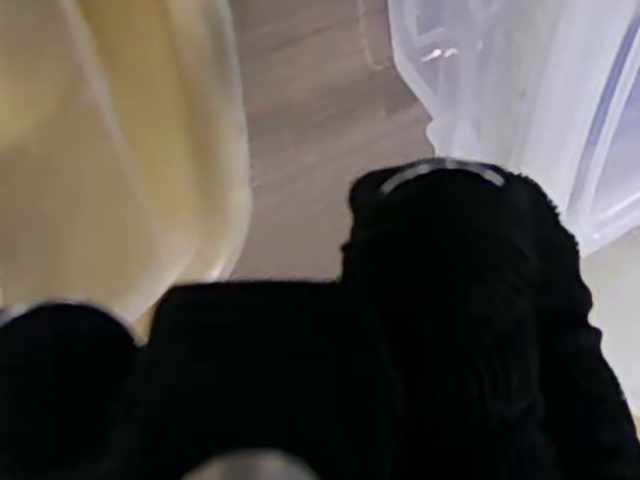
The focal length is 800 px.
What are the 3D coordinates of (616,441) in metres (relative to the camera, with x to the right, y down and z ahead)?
(0.027, 0.018, 0.071)

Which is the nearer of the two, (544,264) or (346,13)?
(544,264)

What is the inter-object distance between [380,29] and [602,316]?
0.980 feet

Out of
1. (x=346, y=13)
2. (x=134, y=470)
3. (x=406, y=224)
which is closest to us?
(x=134, y=470)

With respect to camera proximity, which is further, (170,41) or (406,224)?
(170,41)

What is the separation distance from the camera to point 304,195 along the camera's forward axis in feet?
0.828

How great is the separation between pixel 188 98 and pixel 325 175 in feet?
0.476

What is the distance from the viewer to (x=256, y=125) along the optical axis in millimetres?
213

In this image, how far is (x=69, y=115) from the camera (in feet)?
0.317

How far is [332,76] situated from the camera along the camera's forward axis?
8.43 inches

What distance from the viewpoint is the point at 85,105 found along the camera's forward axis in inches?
3.82

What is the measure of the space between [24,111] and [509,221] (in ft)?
0.185

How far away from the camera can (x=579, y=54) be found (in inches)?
5.07

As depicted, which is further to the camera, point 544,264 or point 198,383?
point 544,264

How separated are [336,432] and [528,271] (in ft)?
0.096

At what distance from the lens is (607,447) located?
0.231ft

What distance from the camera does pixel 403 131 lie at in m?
0.255

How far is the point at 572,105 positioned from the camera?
0.458 feet

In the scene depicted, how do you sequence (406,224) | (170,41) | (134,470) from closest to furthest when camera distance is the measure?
(134,470)
(406,224)
(170,41)

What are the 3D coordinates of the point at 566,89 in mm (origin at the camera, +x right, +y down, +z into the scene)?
(44, -27, 136)

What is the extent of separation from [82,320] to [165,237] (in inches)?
2.09

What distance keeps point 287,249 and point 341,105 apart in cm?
6.4

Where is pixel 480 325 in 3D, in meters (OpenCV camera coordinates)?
(0.014, 0.007, 0.069)
